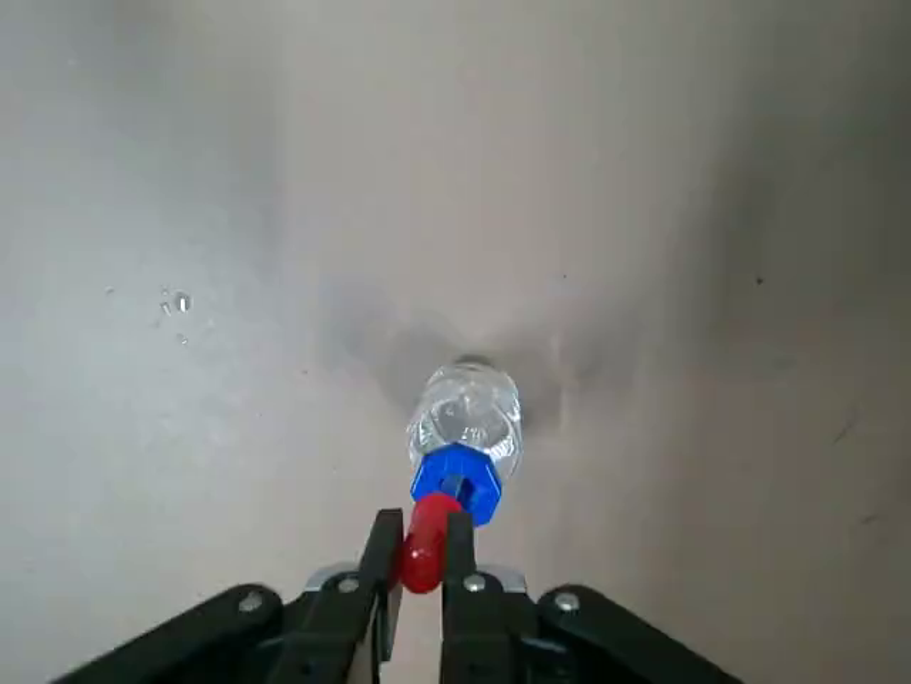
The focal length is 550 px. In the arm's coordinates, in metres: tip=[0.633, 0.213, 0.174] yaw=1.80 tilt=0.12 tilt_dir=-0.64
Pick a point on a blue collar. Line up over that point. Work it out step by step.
Blue collar: pixel (459, 482)
Spot straight below the gripper: (450, 453)
Gap right in the image ≈ 0.003 m
Gap up in the image ≈ -0.010 m
Image right, in the arm's axes = (cos(yaw), sin(yaw)) = (cos(1.80), sin(1.80)) = (-0.227, 0.974)
Image up, in the arm's axes = (-sin(yaw), cos(yaw)) = (-0.974, -0.227)
Move = gap right · image right + gap up · image up = 0.003 · (-0.227, 0.974) + (-0.010) · (-0.974, -0.227) = (0.009, 0.005) m
Target = tip + move = (0.633, 0.213) + (0.009, 0.005) = (0.642, 0.218) m
Length of the move = √(0.009² + 0.005²) = 0.010 m
Lined up already (within 0.02 m)? 0.010 < 0.02, so yes
